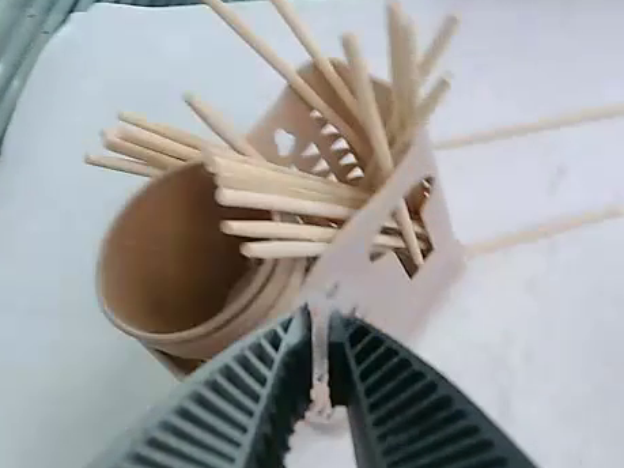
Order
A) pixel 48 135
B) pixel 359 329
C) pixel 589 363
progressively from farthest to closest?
pixel 48 135 → pixel 589 363 → pixel 359 329

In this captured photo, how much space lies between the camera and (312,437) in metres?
0.36

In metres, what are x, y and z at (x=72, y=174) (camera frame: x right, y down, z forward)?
(-0.180, -0.045, 0.472)

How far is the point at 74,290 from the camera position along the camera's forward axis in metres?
0.43

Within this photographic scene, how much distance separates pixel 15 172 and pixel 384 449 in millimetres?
464

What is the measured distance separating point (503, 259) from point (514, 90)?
11.8cm

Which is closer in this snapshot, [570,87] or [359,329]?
[359,329]

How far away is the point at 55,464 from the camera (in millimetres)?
393

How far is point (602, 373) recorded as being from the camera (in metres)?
0.34

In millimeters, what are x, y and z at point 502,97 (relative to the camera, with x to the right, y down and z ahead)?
(128, -92, 408)

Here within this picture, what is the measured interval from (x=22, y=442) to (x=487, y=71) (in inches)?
15.25

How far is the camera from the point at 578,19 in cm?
41.6

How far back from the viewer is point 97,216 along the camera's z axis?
453 mm

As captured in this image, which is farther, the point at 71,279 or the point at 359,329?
the point at 71,279

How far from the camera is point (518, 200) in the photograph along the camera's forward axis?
0.38 metres

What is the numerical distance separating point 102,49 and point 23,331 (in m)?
0.24

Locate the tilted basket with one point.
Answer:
[413, 280]

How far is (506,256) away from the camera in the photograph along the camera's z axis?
1.230 ft
